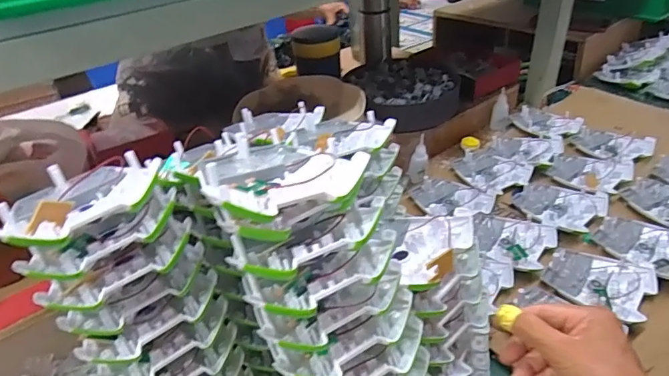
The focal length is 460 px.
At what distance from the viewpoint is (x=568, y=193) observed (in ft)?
2.229

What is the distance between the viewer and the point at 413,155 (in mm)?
743

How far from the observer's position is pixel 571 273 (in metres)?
0.565

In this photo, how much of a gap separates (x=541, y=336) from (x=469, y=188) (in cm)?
36.8

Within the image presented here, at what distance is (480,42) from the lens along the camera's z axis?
5.188ft

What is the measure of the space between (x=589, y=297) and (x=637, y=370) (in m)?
0.242

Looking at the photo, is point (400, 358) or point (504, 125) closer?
point (400, 358)

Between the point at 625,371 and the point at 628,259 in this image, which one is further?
the point at 628,259

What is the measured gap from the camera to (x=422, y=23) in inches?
58.01

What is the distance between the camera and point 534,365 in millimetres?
378

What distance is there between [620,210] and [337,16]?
992mm

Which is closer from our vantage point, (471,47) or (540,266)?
(540,266)

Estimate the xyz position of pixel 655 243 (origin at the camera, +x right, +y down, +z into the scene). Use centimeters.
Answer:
(41.1, 7.1, 59.0)

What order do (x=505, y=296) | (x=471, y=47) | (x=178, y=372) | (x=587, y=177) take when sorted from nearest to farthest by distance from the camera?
(x=178, y=372)
(x=505, y=296)
(x=587, y=177)
(x=471, y=47)

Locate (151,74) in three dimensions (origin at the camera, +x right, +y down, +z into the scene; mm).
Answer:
(-310, -192, 779)

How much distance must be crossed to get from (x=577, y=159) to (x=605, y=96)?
26.0cm

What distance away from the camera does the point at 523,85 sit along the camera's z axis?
3.138 ft

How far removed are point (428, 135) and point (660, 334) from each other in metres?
0.422

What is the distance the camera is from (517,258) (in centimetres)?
58.0

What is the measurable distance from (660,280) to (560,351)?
30.7 centimetres

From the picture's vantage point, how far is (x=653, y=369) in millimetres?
468

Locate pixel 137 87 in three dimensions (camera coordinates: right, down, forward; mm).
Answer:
(-344, -177, 806)

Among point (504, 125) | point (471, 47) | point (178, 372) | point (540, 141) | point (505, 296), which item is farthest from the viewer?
point (471, 47)
